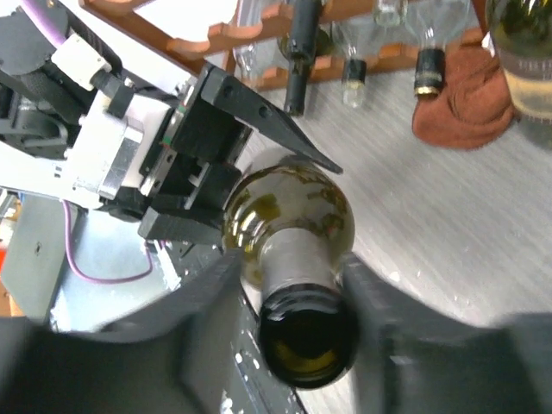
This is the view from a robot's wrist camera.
Are the jaws located left of the brown cloth at column 461, row 120 in this frame? Yep.
Would the gripper's fingertips stop short of the brown cloth at column 461, row 120 on a forward move of 30 centimeters? Nope.
